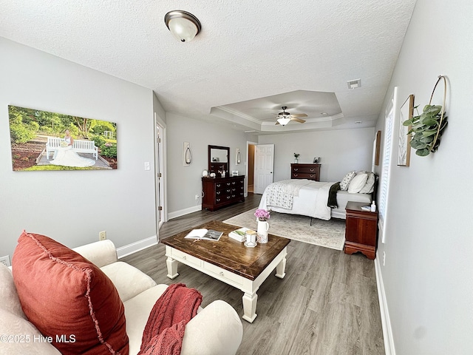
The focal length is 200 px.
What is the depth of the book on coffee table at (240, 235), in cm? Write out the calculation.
Opposite edges: (229, 233), (245, 240)
Physical size ≈ 19.3 cm
Size in pixels = √((245 − 229)² + (240 − 233)²) = 17 px
Depth = focal length × physical size / size in pixels = 200 × 19.3 / 17 = 227.1 cm
